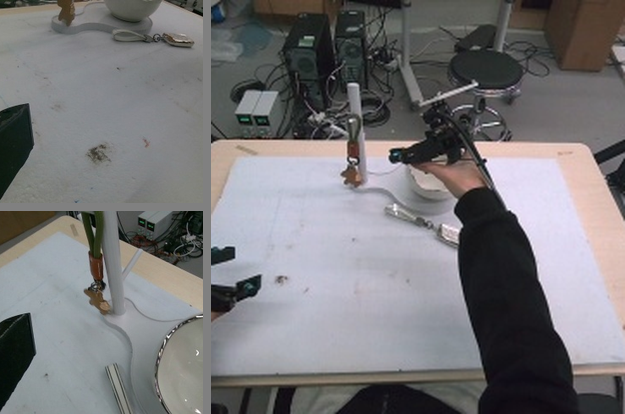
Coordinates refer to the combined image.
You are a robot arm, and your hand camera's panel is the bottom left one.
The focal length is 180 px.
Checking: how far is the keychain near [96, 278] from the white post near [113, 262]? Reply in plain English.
About 0.028m, straight-line.

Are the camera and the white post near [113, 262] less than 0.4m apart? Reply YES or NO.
YES

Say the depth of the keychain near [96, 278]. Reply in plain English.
0.222m from the camera.

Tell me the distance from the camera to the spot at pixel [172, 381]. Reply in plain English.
Approximately 0.224m.

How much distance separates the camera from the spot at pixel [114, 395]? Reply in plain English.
Somewhere near 0.252m.

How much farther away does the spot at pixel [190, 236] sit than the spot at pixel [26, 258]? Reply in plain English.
0.847m more distance.

